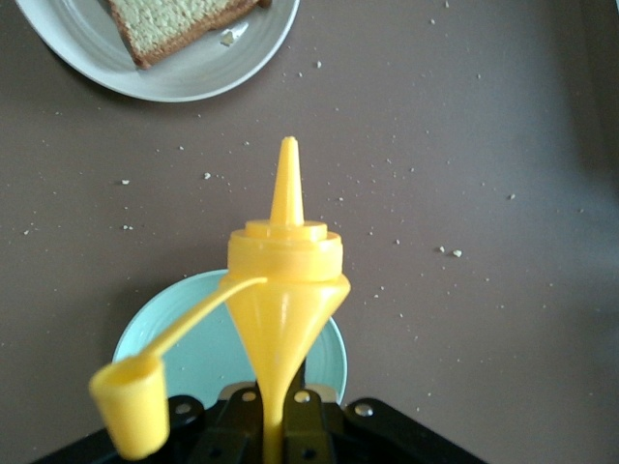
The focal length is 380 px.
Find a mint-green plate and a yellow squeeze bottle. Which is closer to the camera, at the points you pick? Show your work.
Mint-green plate: pixel (209, 362), depth ≈ 33.3 cm
Yellow squeeze bottle: pixel (280, 314), depth ≈ 11.4 cm
Comparison: 11.4 < 33.3
Answer: yellow squeeze bottle
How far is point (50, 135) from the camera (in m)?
0.28
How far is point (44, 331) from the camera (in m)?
0.31
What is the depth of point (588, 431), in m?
0.44
